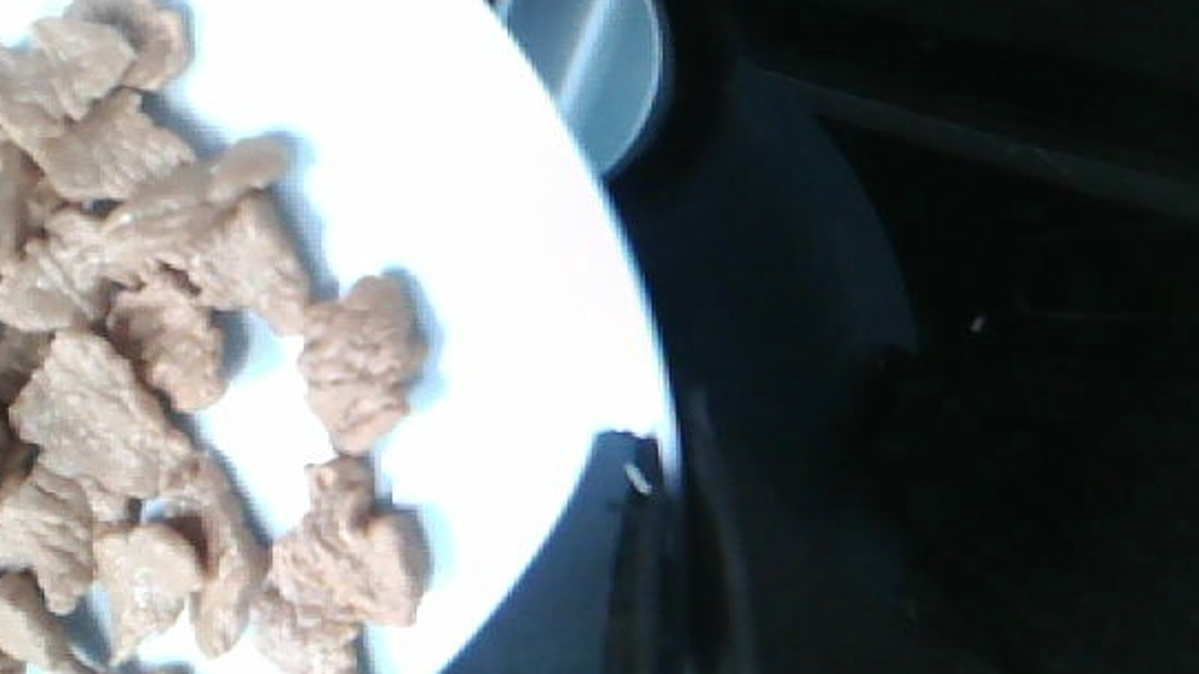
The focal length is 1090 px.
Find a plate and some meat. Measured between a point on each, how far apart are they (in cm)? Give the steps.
Plate: pixel (344, 38), depth ~ 14.1 cm
Meat: pixel (364, 353), depth ~ 14.3 cm
Difference in the image plane ~ 4.1 cm
Depth difference = 14.3 - 14.1 = 0.2 cm
Straight-line distance = sqrt(difference in the image plane**2 + depth difference**2) = sqrt(4.1**2 + 0.2**2) = 4.1 cm
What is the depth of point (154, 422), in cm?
15.9
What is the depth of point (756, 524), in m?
0.091
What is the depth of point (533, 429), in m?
0.133
